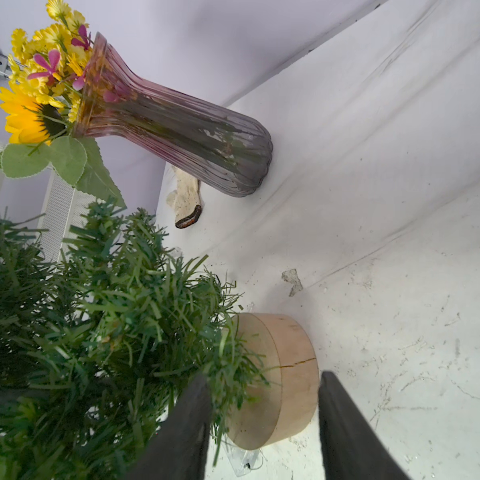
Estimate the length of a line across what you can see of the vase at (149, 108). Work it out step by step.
Actual size ≈ 21.0 cm
Edge pixels: (84, 83), (271, 155)
Apparent size = √((271 - 84)² + (155 - 83)²) = 200 px
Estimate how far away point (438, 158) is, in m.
0.21
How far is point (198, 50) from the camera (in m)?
0.43
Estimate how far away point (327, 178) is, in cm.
28.6
